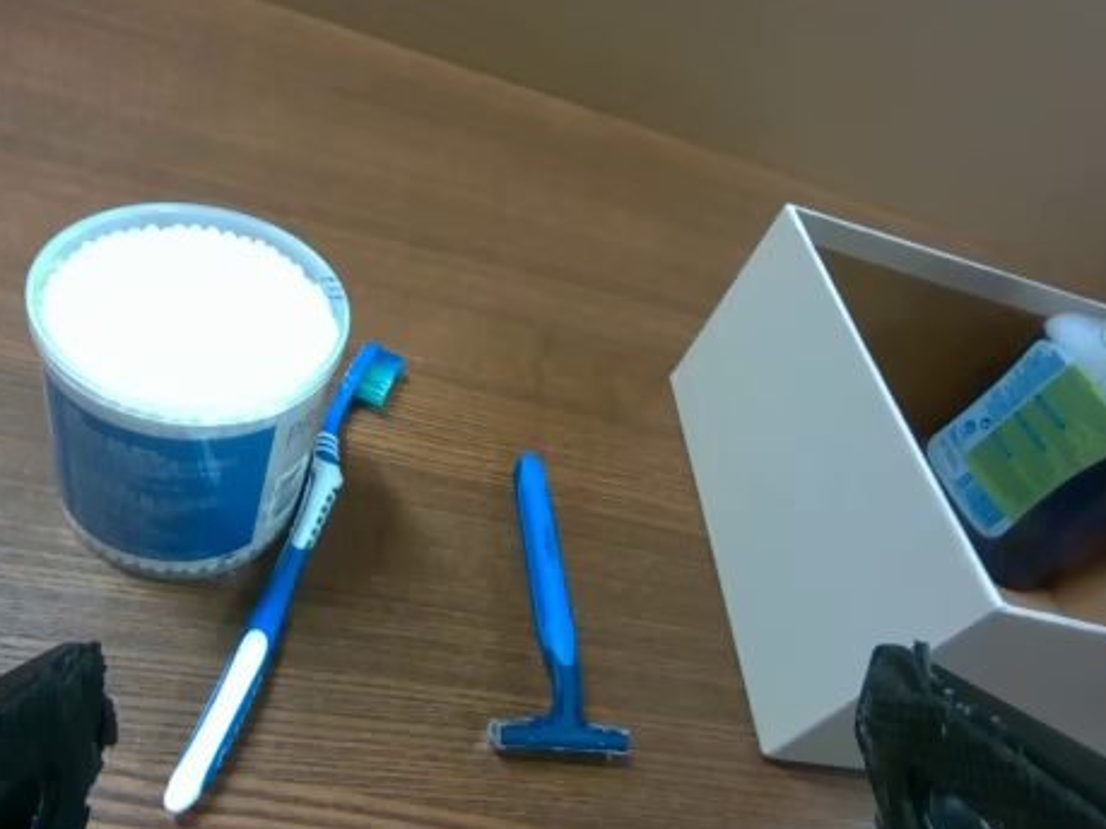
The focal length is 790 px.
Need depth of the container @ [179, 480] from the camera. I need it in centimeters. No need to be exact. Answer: 20 cm
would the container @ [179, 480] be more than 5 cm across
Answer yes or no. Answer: yes
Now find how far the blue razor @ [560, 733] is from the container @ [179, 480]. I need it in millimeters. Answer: 132 mm
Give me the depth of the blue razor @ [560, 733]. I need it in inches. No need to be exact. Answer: 9 in
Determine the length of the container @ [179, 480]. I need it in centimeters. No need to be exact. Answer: 11 cm
